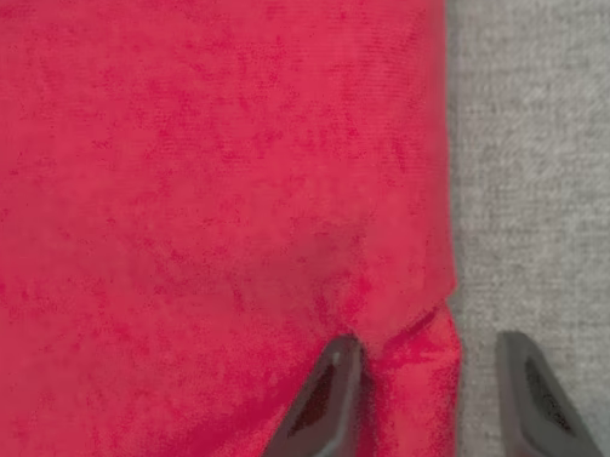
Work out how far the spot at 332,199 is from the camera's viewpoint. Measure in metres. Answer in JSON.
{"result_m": 0.11}
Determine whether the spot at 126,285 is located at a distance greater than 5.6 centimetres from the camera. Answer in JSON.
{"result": true}
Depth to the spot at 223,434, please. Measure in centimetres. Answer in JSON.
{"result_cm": 11}
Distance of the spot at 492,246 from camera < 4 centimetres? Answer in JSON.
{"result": false}
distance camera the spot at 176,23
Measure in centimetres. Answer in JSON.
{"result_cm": 12}
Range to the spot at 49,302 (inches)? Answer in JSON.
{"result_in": 5}
